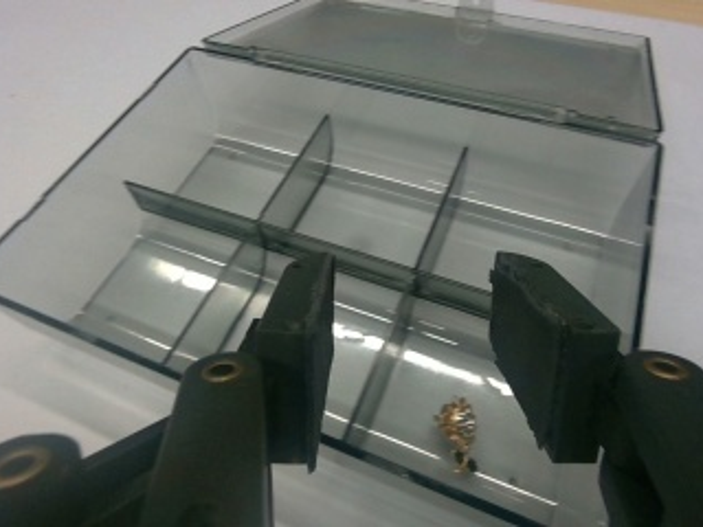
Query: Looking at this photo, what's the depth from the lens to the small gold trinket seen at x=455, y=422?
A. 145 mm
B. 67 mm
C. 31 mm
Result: A.
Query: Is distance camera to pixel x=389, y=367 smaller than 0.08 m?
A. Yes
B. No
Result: B.
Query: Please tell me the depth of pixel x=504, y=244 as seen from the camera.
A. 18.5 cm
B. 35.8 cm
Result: A.
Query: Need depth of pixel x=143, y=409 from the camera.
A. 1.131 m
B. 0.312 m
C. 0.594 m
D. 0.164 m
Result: D.
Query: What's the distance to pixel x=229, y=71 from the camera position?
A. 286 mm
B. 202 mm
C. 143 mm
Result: B.
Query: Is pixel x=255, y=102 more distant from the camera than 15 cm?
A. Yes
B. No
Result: A.
